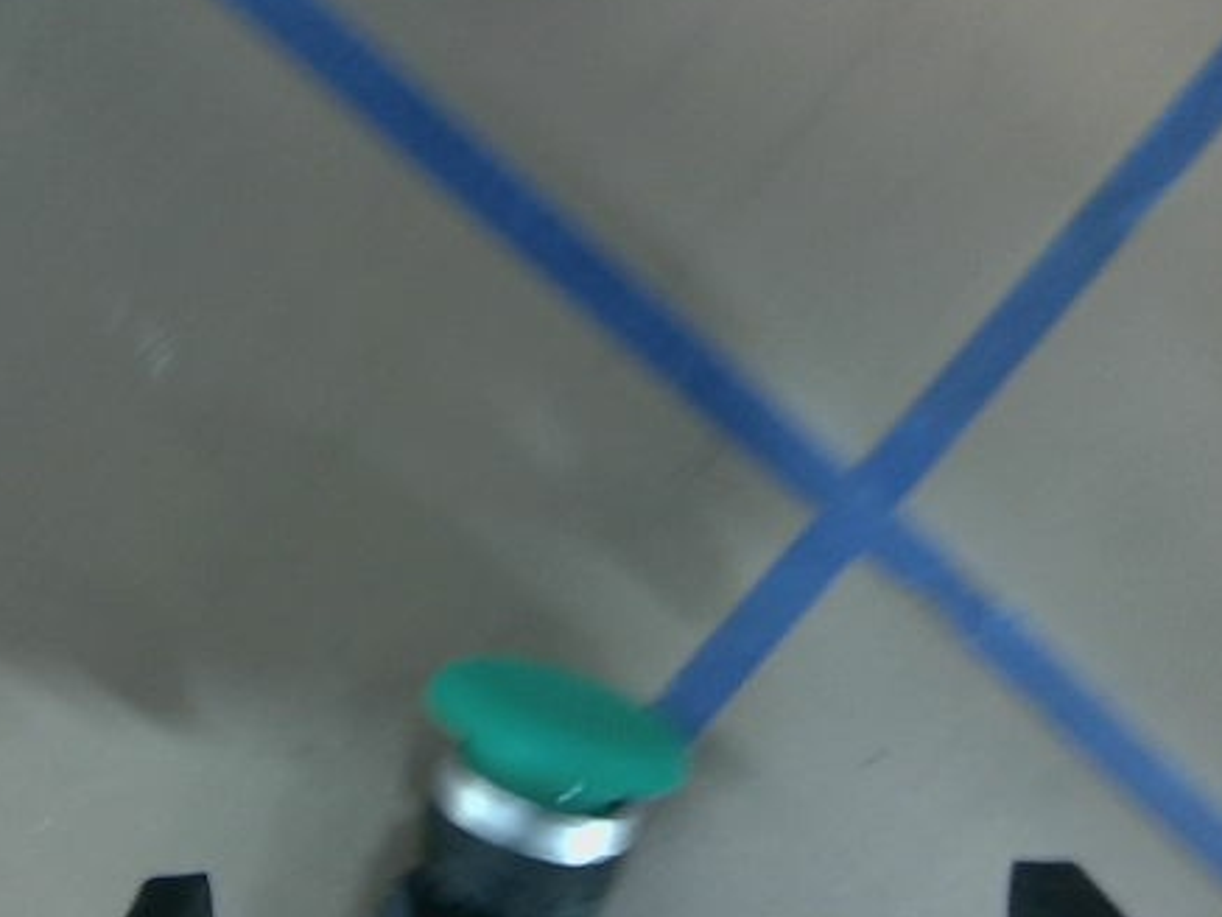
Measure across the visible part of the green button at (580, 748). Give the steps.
Physical span ≈ 3.6 cm
Edge pixels: (435, 683), (671, 790)
Apparent span = √((671 − 435)² + (790 − 683)²) = 259 px
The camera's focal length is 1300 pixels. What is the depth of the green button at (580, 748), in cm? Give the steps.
Distance from the camera = focal length × physical span ÷ apparent span = 1300 × 3.6 ÷ 259 = 18.1 cm
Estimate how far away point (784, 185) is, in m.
0.205
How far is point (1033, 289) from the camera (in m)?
0.215
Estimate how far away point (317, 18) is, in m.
0.191
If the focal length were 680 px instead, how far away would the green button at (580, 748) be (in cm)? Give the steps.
Distance from the camera = focal length × physical span ÷ apparent span = 680 × 3.6 ÷ 259 = 9.5 cm
